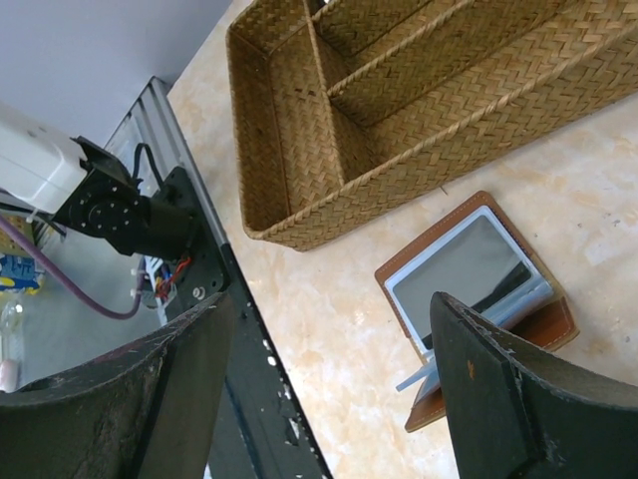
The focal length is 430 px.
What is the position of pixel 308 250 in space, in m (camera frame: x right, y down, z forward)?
(-0.009, 0.010, 0.392)

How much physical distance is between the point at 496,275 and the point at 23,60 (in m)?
0.65

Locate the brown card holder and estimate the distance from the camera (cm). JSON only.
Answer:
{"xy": [549, 327], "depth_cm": 24.1}

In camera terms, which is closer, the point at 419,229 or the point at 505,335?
the point at 505,335

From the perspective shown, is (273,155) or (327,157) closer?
(327,157)

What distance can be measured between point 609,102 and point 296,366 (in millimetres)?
300

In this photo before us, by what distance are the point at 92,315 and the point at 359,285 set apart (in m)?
0.45

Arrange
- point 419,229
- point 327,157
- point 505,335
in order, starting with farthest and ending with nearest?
1. point 327,157
2. point 419,229
3. point 505,335

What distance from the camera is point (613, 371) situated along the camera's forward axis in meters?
0.23

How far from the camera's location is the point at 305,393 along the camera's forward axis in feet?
1.18

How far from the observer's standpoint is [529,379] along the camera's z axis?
0.07 m

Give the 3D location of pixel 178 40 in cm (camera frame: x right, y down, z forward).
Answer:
(-20.8, -29.6, 65.3)

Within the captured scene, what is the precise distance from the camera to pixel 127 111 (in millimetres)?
702

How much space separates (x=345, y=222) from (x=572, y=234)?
160 millimetres

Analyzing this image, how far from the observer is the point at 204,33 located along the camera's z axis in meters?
0.66

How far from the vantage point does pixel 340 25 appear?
372mm

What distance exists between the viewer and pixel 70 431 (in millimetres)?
60

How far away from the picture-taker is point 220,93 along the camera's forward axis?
1.800 feet
